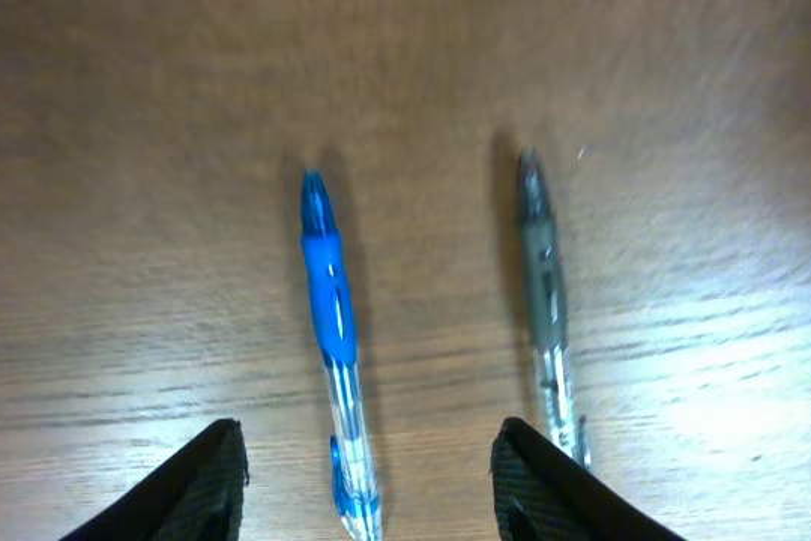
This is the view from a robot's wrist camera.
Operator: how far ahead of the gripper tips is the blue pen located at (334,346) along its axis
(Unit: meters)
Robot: 0.048 m.
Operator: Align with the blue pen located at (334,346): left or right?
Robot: Left.
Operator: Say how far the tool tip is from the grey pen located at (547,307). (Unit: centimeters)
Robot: 7.0 cm.
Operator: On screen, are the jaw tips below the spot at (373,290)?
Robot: Yes.
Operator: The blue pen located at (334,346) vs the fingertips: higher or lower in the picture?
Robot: Higher.
